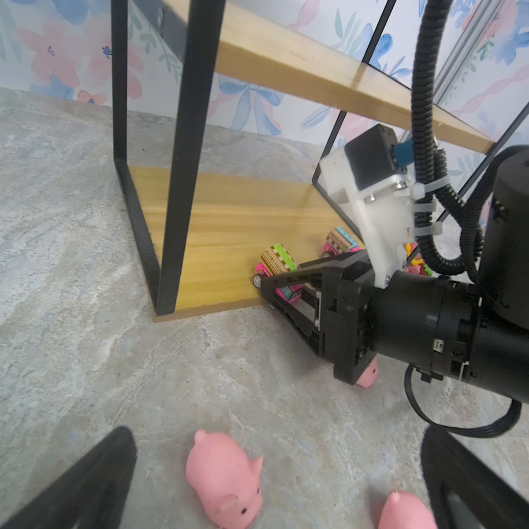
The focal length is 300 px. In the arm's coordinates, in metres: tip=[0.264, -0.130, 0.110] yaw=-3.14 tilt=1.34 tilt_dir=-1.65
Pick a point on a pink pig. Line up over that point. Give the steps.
Pink pig: pixel (221, 472)
Where the gripper would land: (222, 511)
Offset right in the image ≈ -0.002 m
Offset up in the image ≈ 0.015 m
Image right, in the arm's axes = (cos(yaw), sin(yaw)) = (cos(-3.14), sin(-3.14)) = (-1.000, -0.002)
Image up, in the arm's axes = (-sin(yaw), cos(yaw)) = (0.002, -1.000)
Move = offset right × image right + offset up × image up = -0.002 × (-1.000, -0.002) + 0.015 × (0.002, -1.000) = (0.002, -0.015) m
Goal = tip + move = (0.264, -0.130) + (0.002, -0.015) = (0.266, -0.145) m
Distance to move = √(0.002² + (-0.015)²) = 0.015 m
Lined up before the move (within 0.02 m)? 0.015 < 0.02, so yes
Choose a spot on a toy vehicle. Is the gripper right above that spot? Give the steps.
Toy vehicle: pixel (336, 243)
Where the gripper would land: (222, 511)
Offset right in the image ≈ 0.094 m
Offset up in the image ≈ 0.229 m
Image right, in the arm's axes = (cos(yaw), sin(yaw)) = (cos(-3.14), sin(-3.14)) = (-1.000, -0.002)
Image up, in the arm's axes = (-sin(yaw), cos(yaw)) = (0.002, -1.000)
Move = offset right × image right + offset up × image up = 0.094 × (-1.000, -0.002) + 0.229 × (0.002, -1.000) = (-0.094, -0.229) m
Goal = tip + move = (0.264, -0.130) + (-0.094, -0.229) = (0.170, -0.359) m
Distance to move = √((-0.094)² + (-0.229)²) = 0.248 m
Lined up (within 0.02 m)? 0.248 ≥ 0.02, so no
